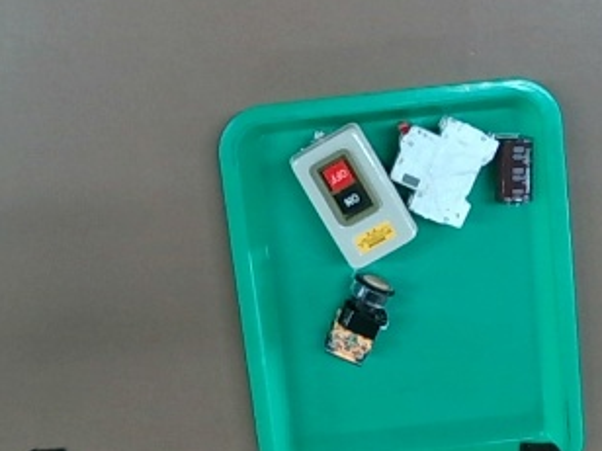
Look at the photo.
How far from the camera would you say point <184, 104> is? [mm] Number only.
601
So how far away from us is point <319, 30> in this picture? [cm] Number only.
58.2
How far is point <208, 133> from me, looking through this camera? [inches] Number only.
23.8
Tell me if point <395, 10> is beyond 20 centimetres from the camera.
yes
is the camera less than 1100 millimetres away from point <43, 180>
yes
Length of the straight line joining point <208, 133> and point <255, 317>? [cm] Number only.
15.0
